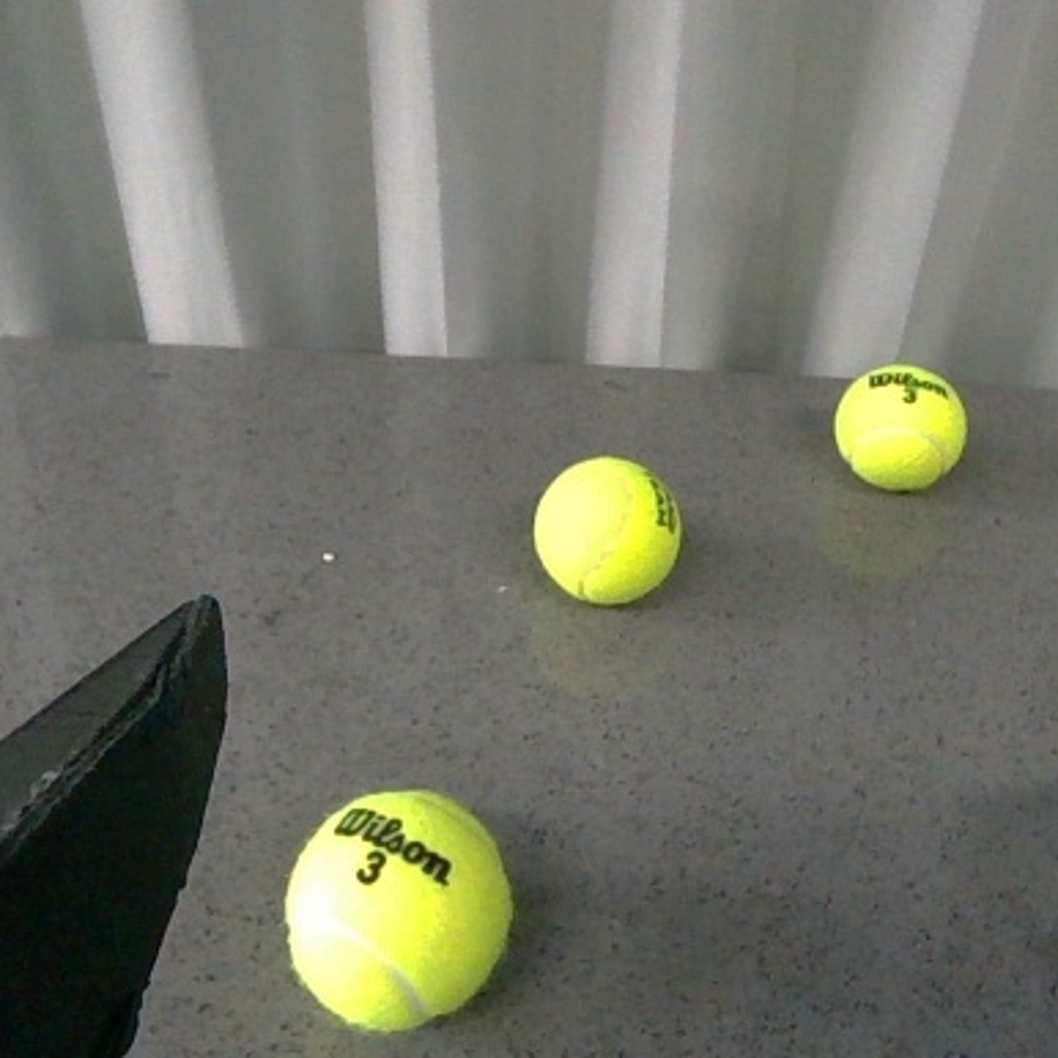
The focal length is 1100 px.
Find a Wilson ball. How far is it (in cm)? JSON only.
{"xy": [396, 908], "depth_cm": 31.2}
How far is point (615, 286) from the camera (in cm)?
68.8
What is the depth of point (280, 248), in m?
0.695
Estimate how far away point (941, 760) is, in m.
0.443
